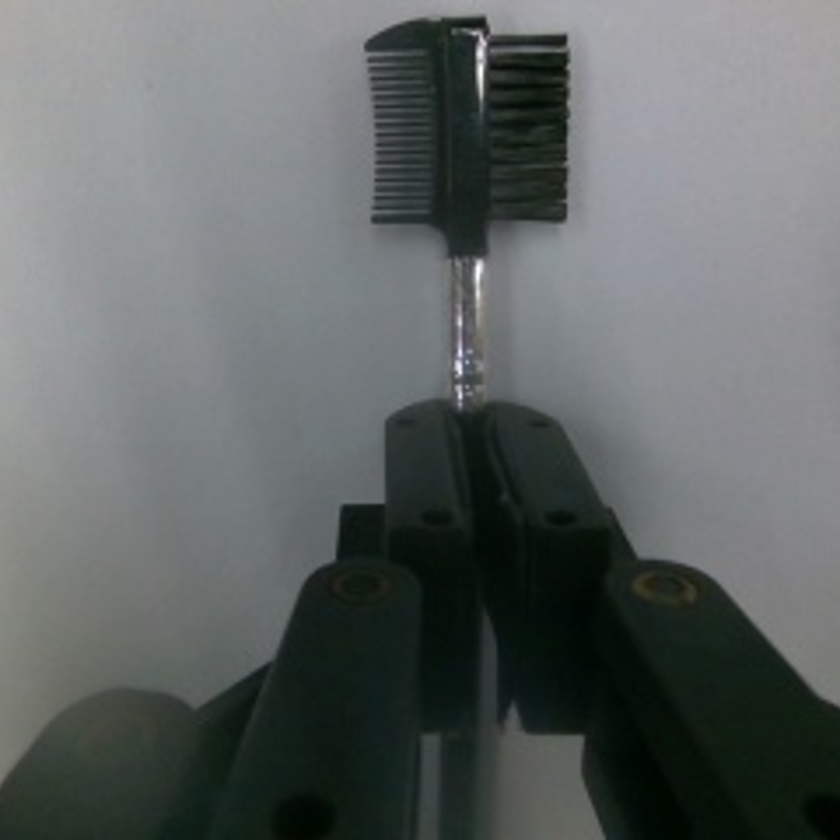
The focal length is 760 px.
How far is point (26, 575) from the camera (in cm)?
11.8
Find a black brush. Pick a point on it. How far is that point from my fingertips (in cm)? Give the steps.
Where the fingertips would meet: pixel (458, 462), depth ≈ 11.2 cm
Black brush: pixel (467, 82), depth ≈ 9.6 cm
Ahead = object depth - fingertip depth = 9.6 - 11.2 = -1.6 cm
Right of the fingertips ≈ 0.0 cm
Down from the fingertips ≈ -4.9 cm
Total distance = √(ahead² + right² + down²) = √((-1.6)² + 0.0² + (-4.9)²) = 5.2 cm
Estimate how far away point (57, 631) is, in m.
0.120
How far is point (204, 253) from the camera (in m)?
0.106
